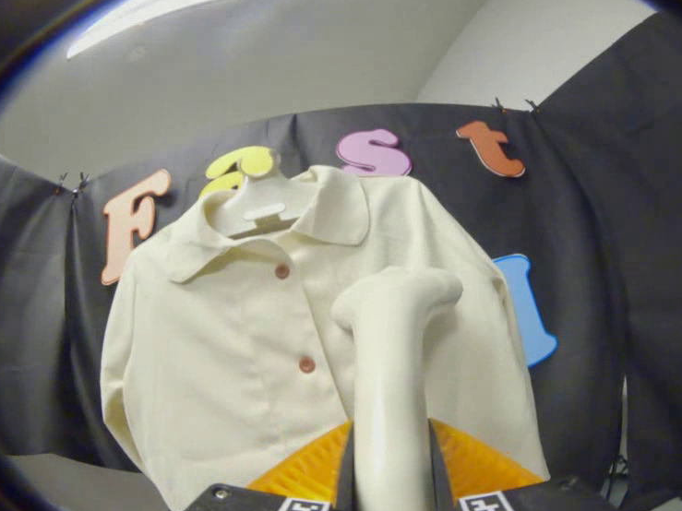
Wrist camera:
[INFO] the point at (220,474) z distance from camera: 7 inches
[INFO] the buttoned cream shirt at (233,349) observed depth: 10 inches
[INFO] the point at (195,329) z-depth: 10 inches
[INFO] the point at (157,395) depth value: 9 inches
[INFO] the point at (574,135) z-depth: 30 inches
